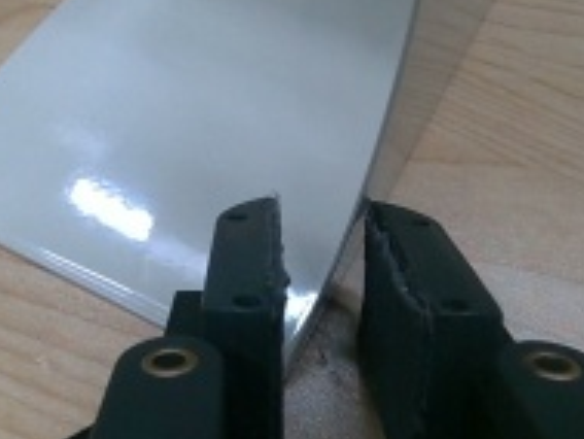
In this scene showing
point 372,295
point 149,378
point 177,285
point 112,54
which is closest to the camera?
point 149,378

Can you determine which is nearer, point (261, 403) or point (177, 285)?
point (261, 403)

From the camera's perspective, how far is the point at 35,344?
110 mm

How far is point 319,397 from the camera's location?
4.16 inches

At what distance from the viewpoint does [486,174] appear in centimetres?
12.8

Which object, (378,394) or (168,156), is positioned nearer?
(378,394)

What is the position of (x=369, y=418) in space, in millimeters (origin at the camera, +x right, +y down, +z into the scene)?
(12, 31, 104)

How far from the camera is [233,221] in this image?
0.300 ft

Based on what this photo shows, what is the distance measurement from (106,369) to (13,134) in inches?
2.16

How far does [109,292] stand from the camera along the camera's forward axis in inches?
4.52

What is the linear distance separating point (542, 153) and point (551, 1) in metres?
0.044

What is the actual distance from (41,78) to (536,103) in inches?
4.04

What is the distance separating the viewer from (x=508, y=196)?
12.6cm

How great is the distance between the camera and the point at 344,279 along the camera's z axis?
0.383 ft

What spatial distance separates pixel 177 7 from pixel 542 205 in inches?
3.51

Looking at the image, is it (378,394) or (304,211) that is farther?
(304,211)

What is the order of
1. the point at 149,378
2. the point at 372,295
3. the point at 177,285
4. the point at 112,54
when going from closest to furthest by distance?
the point at 149,378 < the point at 372,295 < the point at 177,285 < the point at 112,54

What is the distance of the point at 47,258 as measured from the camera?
0.118 metres

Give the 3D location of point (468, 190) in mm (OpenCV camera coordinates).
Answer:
(33, -5, 127)

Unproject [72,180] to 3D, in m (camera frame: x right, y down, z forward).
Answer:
(-0.042, -0.007, 0.127)

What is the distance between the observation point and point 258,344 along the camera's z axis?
0.074 m

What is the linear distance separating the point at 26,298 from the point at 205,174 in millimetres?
39

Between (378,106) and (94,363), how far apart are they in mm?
74
